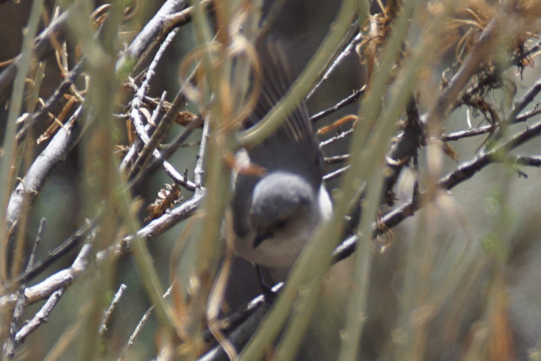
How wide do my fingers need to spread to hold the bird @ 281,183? 22 millimetres
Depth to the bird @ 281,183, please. 247 millimetres
